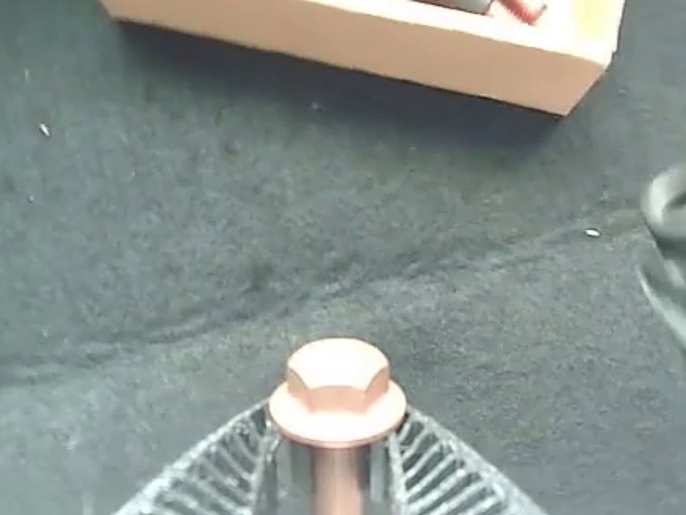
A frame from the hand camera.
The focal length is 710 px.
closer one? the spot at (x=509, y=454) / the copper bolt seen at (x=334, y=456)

Looks like the copper bolt seen at (x=334, y=456).

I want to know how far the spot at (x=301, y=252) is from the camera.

Somewhere near 25 cm.

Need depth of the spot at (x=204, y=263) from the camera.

I'd say 25 cm.

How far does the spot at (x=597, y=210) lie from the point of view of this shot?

24 cm from the camera.

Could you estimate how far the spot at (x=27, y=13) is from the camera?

Roughly 28 cm from the viewpoint.

